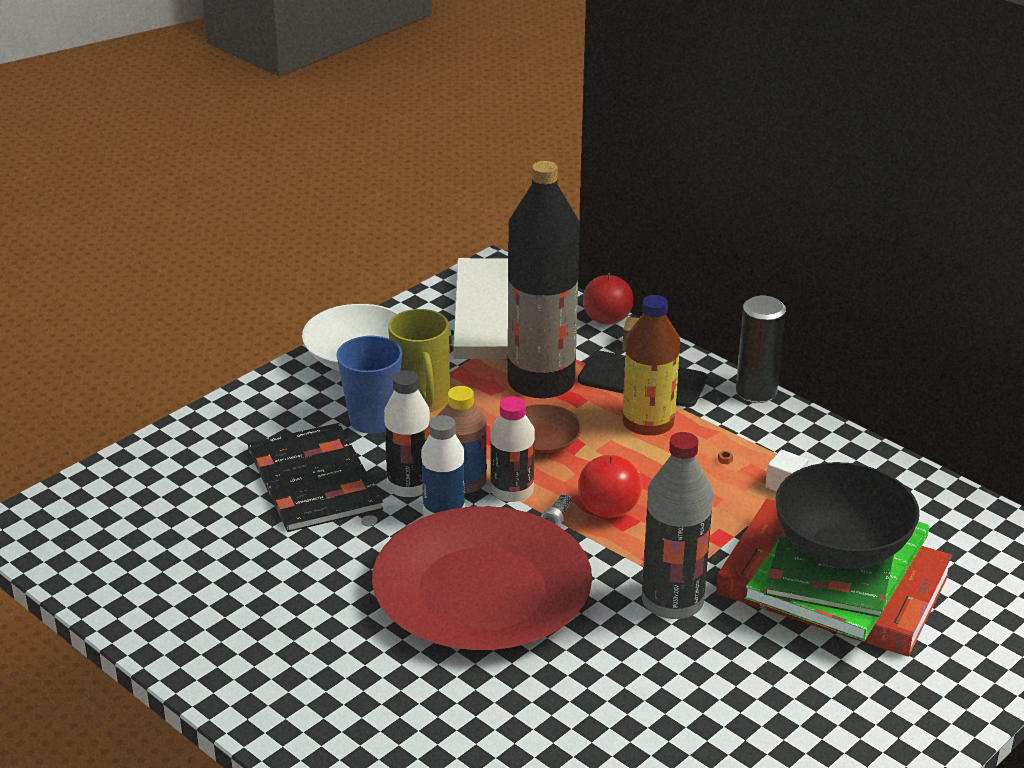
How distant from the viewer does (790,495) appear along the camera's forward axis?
2.080 metres

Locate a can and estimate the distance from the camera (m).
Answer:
(760, 349), 2.337 m

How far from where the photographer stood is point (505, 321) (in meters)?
2.505

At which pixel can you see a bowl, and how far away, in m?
[553, 427], 2.335 m

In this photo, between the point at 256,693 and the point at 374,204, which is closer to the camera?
the point at 256,693

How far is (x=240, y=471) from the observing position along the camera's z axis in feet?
7.429

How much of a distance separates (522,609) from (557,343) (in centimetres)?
42.3

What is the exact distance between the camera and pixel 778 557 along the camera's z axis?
80.73 inches

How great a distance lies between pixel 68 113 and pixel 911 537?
319.0 cm

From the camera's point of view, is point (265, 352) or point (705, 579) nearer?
point (705, 579)

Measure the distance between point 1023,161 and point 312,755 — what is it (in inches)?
43.65

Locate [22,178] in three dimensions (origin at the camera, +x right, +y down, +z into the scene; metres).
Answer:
(-1.167, -0.490, 4.450)

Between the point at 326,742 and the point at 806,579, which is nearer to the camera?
the point at 326,742

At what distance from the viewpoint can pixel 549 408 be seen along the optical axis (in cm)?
234.5

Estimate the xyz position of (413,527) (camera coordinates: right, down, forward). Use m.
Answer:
(-0.113, 0.165, 2.143)

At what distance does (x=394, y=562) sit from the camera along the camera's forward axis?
2101 mm

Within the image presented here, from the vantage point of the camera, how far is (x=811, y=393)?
2672 millimetres

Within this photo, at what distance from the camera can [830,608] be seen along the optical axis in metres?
1.996

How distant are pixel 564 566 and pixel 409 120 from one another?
2.770 m
